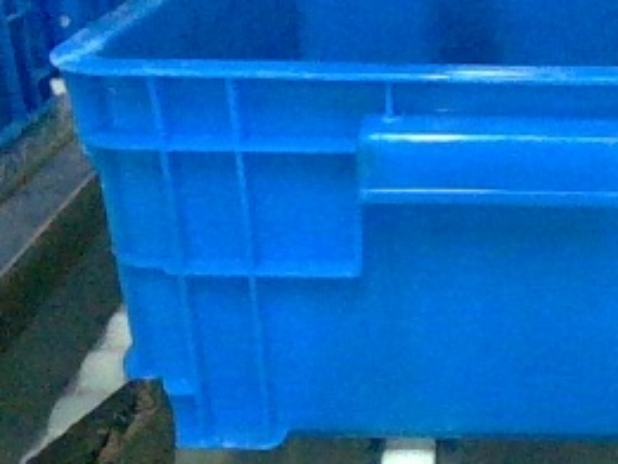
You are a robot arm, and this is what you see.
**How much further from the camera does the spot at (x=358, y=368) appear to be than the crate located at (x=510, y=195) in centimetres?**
6.2 cm

